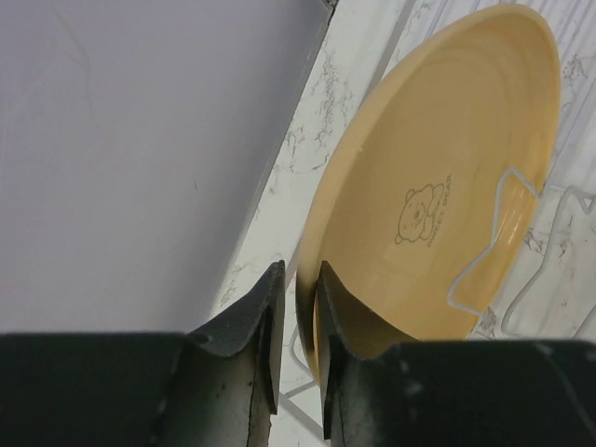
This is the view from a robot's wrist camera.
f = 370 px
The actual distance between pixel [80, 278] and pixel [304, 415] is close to 24cm.
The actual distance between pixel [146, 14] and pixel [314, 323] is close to 31cm.
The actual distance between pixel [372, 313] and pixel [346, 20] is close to 38cm.
